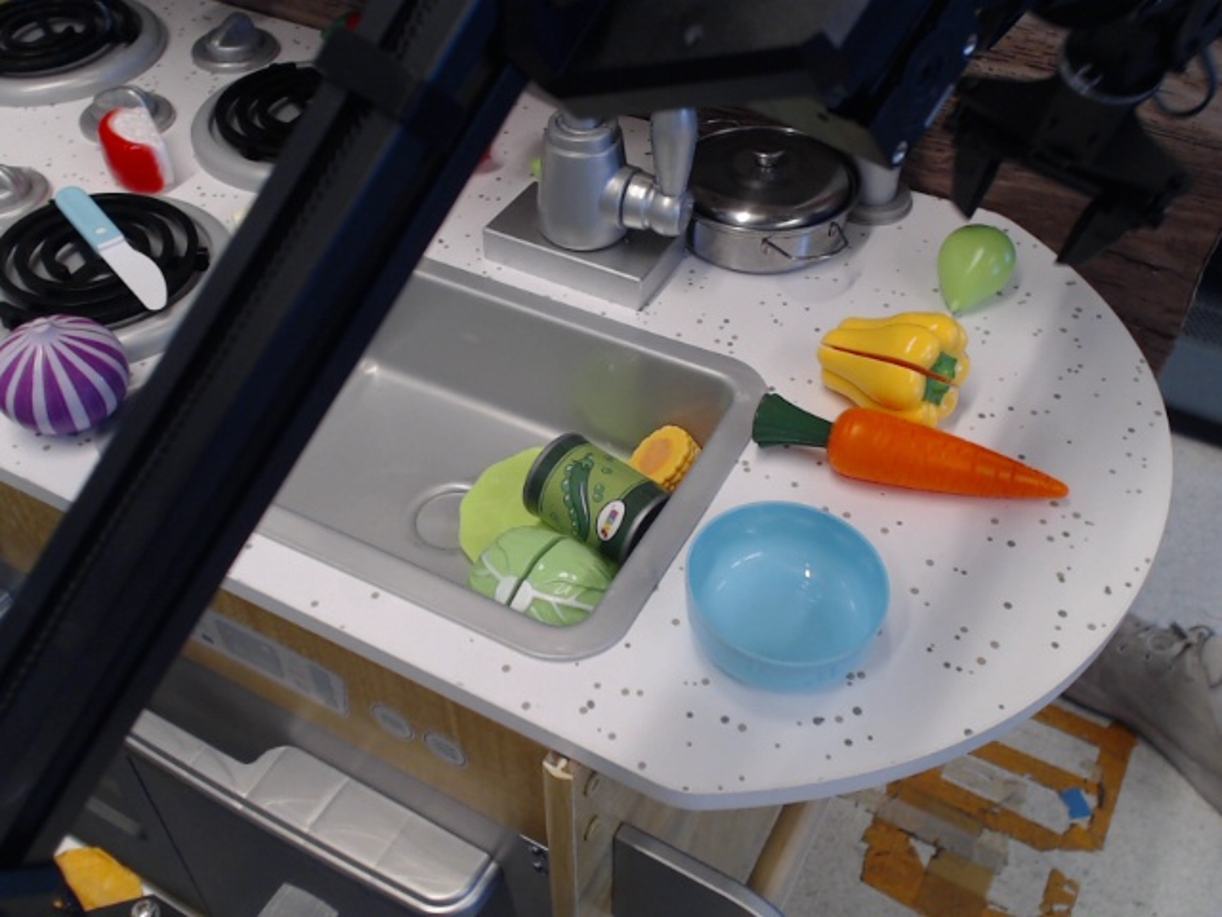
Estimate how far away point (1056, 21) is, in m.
0.346
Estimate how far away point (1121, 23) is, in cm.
41.6
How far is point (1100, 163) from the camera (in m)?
0.479
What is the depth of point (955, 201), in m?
0.540
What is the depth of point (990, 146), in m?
0.504
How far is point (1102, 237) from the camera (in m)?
0.508
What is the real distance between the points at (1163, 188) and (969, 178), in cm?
8.1
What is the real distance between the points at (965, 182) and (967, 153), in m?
0.019
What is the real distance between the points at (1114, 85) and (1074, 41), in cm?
2.5
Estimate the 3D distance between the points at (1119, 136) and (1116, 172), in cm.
1.8
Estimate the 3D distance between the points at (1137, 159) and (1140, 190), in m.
0.014
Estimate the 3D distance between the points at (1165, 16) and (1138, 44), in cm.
1.2
